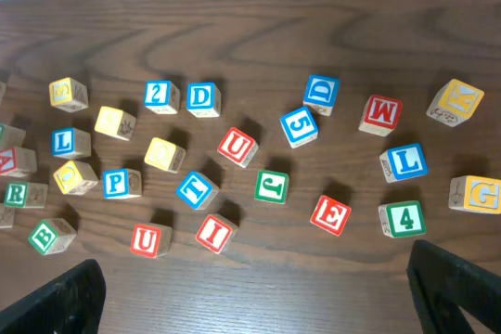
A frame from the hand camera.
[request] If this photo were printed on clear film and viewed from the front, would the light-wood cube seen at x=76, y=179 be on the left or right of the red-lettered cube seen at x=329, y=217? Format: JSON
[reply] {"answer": "left"}
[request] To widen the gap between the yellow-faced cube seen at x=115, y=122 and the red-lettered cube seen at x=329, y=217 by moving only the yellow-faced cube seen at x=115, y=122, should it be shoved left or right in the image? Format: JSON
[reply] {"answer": "left"}
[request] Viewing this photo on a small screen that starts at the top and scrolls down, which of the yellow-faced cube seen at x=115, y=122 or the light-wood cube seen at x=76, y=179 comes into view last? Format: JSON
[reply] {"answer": "the light-wood cube"}
